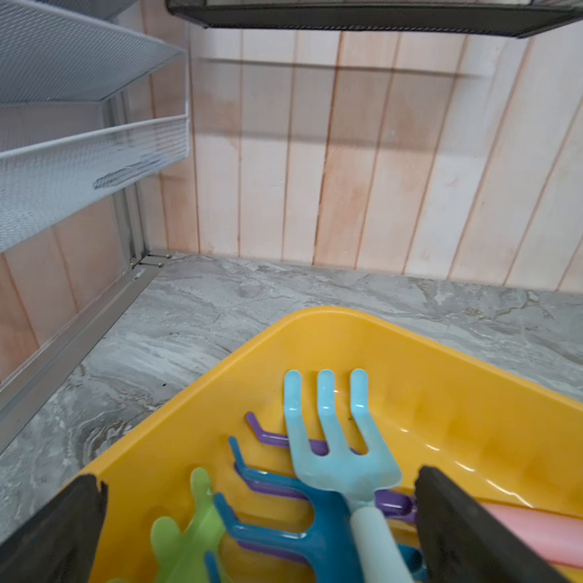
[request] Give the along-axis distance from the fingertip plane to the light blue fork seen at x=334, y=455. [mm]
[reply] 83
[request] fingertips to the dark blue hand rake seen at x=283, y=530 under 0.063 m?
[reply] no
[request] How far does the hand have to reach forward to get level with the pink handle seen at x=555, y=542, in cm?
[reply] 3.3
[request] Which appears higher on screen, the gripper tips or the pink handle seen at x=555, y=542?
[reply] the gripper tips
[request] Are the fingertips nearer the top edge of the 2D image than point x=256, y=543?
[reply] yes
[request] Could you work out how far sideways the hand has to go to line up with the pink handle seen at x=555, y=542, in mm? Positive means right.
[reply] 153
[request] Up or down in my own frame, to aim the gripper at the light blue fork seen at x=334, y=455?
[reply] down
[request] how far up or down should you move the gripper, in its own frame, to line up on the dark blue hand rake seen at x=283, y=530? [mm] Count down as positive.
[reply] 102
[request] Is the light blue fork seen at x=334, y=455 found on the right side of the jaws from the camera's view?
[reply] yes
